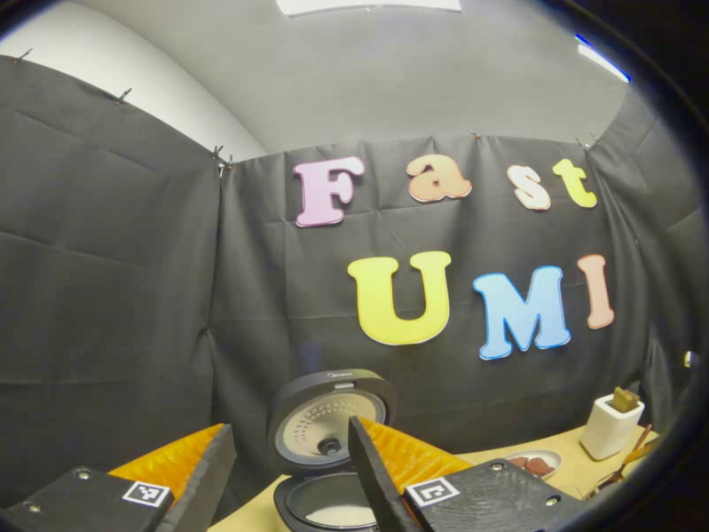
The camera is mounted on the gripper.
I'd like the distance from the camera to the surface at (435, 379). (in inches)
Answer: The camera is 32 in from the surface at (435, 379).
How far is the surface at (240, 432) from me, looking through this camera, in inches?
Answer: 32 in, roughly.
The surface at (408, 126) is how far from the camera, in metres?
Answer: Maybe 2.49 m.
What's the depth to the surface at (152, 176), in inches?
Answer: That's 32 in.
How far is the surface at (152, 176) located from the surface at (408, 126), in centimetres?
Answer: Around 244 cm.
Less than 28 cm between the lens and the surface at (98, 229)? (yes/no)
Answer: No.
